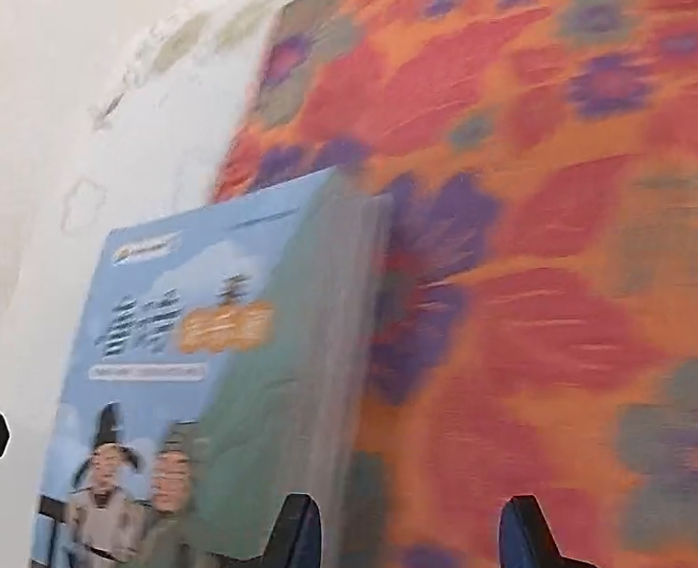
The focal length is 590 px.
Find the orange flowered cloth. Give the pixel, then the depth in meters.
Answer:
(591, 221), 0.210 meters

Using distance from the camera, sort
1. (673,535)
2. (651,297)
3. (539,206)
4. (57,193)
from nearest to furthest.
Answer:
(673,535) < (651,297) < (539,206) < (57,193)

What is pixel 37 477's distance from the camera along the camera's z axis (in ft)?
1.256

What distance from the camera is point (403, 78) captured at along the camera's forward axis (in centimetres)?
30.4

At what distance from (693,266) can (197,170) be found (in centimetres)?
31.7

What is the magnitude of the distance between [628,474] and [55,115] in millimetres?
1617

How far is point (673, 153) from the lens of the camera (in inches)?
7.86

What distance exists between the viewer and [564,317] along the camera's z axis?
0.656 ft

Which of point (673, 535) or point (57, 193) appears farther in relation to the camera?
point (57, 193)

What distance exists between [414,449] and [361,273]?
2.98 inches

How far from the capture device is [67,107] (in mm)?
1440

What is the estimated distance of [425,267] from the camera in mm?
245

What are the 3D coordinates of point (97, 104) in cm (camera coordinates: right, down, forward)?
(-30.0, -22.0, 64.1)

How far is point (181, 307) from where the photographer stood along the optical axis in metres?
0.263

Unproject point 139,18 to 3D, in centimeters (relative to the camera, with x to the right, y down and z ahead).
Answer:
(-64.5, -82.1, 160.7)

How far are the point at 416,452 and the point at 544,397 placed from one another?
0.170 ft

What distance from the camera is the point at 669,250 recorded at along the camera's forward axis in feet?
0.612

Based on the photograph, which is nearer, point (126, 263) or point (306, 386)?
point (306, 386)
